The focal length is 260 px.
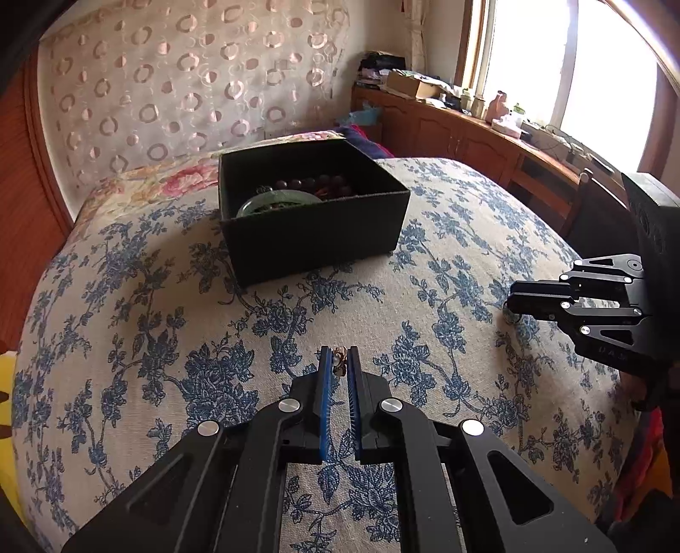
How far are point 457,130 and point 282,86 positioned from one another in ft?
4.250

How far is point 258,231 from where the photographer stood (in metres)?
0.147

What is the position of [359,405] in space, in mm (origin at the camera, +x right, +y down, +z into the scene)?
(6, 36, 76)

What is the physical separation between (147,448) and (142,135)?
206.6 centimetres

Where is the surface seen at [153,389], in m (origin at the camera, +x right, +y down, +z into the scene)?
(-0.113, 0.060, 0.120)

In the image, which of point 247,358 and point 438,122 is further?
point 438,122

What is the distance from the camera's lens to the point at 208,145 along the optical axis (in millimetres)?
1563

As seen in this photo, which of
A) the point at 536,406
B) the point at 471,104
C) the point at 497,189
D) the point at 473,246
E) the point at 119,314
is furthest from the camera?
the point at 471,104

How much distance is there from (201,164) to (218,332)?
1.147 metres

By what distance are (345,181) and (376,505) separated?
243 mm

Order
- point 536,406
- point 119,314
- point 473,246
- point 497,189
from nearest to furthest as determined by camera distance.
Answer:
point 536,406 < point 119,314 < point 473,246 < point 497,189

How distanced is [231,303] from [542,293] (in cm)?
23.0

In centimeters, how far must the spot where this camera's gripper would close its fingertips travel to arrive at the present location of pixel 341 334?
3.0

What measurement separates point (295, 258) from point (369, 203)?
0.062m

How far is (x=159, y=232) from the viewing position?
216 millimetres

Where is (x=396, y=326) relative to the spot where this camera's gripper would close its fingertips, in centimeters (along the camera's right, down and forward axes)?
(3.7, -1.1, 3.5)

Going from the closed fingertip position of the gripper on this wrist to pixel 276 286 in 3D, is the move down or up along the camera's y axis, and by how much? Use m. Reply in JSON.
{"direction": "up", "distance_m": 0.037}

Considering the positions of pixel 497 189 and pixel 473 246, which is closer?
pixel 473 246

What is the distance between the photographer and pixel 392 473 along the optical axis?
4.17 inches

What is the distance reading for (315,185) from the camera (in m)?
0.229

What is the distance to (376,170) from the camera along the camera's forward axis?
0.658 ft

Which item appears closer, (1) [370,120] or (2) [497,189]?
(2) [497,189]

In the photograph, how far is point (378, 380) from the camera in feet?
0.300

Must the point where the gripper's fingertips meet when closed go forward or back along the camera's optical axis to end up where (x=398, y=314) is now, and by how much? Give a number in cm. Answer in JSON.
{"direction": "forward", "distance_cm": 4.2}

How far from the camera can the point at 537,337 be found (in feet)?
0.538

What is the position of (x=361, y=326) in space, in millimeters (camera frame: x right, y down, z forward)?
(14, 23, 164)

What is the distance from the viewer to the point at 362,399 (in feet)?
0.260
